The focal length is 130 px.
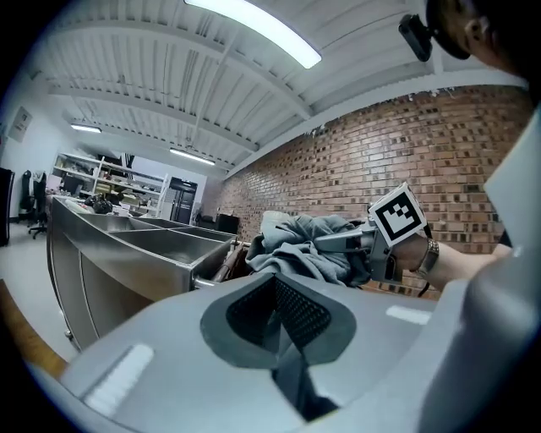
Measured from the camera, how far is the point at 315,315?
2.34 inches

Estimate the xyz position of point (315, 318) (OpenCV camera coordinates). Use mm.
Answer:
(24, 63, 59)

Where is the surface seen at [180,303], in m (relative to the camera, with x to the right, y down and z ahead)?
(-0.052, 0.052, 0.052)

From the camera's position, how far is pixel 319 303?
0.197 feet

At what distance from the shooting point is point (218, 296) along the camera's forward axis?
0.216 feet

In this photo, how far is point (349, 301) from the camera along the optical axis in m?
0.058

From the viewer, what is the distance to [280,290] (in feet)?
0.304

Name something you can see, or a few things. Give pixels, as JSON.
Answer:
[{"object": "clothing", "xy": [304, 247]}]

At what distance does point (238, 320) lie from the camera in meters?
0.061

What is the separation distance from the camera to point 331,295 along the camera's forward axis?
0.067 m

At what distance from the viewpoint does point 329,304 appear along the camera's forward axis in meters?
0.058
